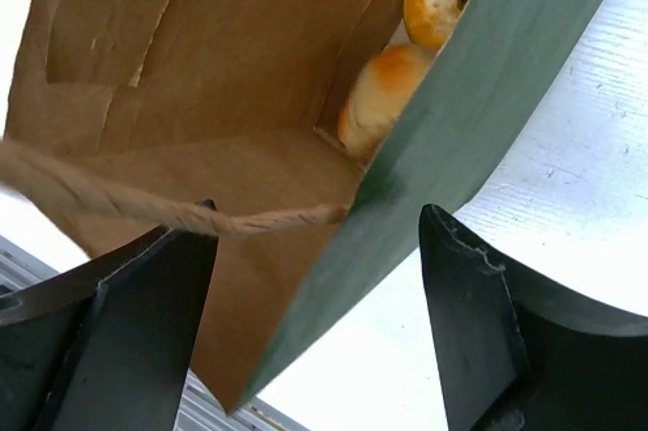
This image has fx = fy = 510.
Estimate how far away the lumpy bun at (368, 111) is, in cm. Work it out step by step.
Physical span ≈ 7.7 cm
Edge pixels: (345, 149), (411, 44)
Apparent span = √((411 - 345)² + (149 - 44)²) = 124 px
Distance = focal length · physical span / apparent span = 510 · 7.7 / 124 = 31.7 cm
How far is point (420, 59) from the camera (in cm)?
30.3
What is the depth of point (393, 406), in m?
0.416
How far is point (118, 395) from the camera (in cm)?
8.4
